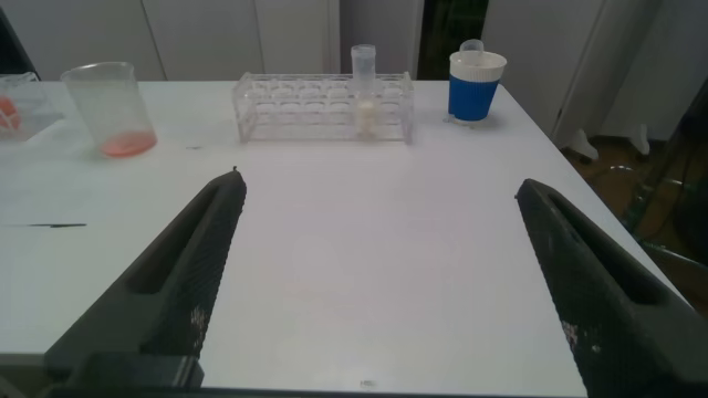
Can you estimate how long the cup near (102,84) is? Give it in meters.
0.119 metres.

Find the depth of the cup near (102,84). Give it in meters.
0.420 metres.

